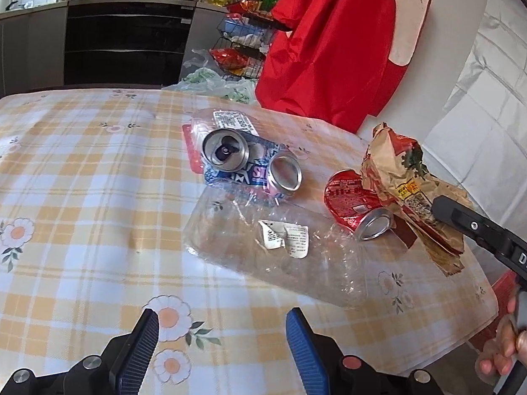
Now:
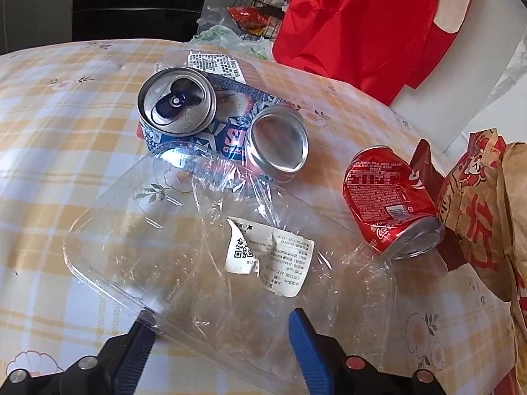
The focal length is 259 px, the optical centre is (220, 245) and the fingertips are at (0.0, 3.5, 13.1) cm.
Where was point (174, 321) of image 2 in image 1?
[246, 272]
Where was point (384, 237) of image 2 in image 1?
[352, 223]
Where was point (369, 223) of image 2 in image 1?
[342, 216]
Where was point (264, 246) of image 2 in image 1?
[282, 233]
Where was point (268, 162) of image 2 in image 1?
[281, 185]
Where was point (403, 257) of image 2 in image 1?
[370, 238]
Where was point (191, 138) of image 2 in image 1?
[233, 173]
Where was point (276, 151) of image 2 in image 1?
[284, 178]
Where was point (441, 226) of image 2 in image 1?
[389, 212]
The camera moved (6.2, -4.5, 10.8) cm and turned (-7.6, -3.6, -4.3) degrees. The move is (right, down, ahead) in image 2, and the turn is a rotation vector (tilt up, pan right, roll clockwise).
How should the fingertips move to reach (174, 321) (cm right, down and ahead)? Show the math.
In image 1: (246, 272)
Lens distortion: small
Corrected for the turn = (246, 272) rotated by (7.6, 3.6, 4.3) degrees = (262, 240)
Shift in x = 262 - 174 = 88 px
Pixels from centre = 262 - 220 = 42 px
Depth = (focal length * move right - pixels from centre * move ahead) / shift = (259 * 6.2 - 42 * 10.8) / 88 = (1605.8 - 453.6) / 88 = 1152.2 / 88 = 13.1 cm
Right of the camera ≈ -2.4 cm
Down from the camera ≈ 4.1 cm
From the fingertips = (right, down, depth) - fingertips = (-2.4, 4.1, 13.1) - (0.0, 3.5, 13.1) = (-2.4, 0.6, 0.0) cm
Between the fingers? maybe
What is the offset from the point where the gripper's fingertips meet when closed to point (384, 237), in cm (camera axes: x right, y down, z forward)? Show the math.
In image 1: (352, 223)
Lens distortion: significant, but it mostly cancels in the depth
Corrected for the turn = (352, 223) rotated by (7.6, 3.6, 4.3) degrees = (379, 198)
Shift in y = 198 - 237 = -39 px
Pixels from centre = 198 - 245 = -47 px
Depth = (focal length * move down - pixels from centre * move ahead) / shift = (259 * (-4.5) - (-47) * 10.8) / (-39) = (-1165.5 - (-507.6)) / (-39) = -657.9 / (-39) = 16.9 cm
Right of the camera ≈ 12.5 cm
Down from the camera ≈ -0.6 cm
From the fingertips = (right, down, depth) - fingertips = (12.5, -0.6, 16.9) - (0.0, 3.5, 13.1) = (12.5, -4.1, 3.8) cm
Between the fingers? no
